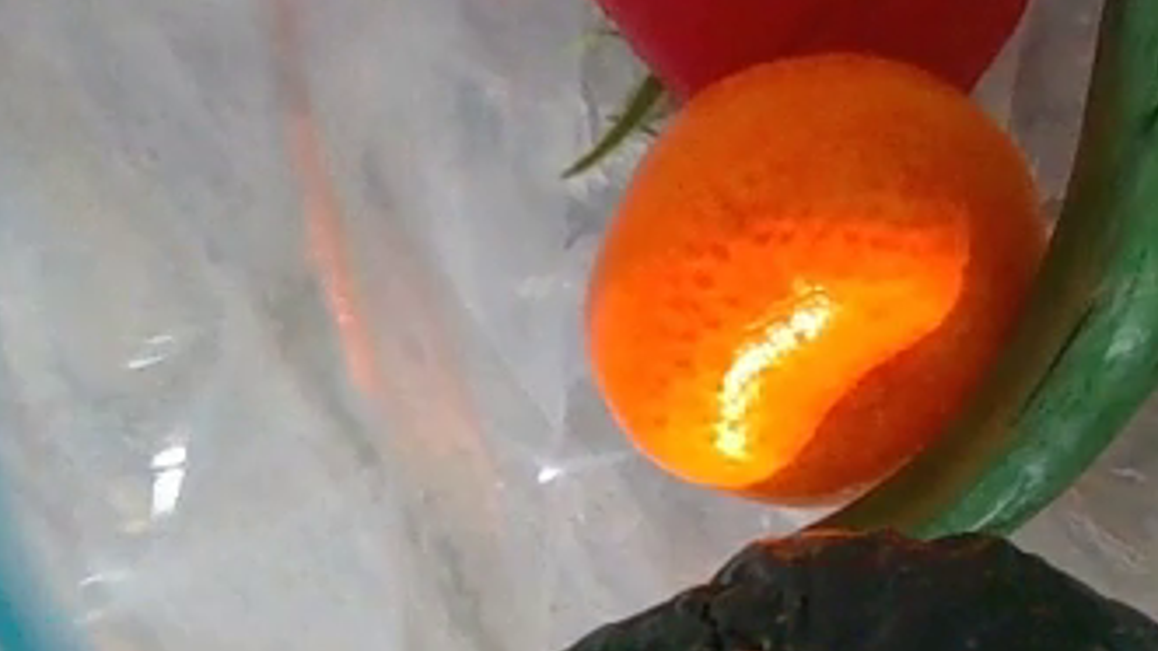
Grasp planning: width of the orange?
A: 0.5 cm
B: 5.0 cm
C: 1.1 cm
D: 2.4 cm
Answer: B
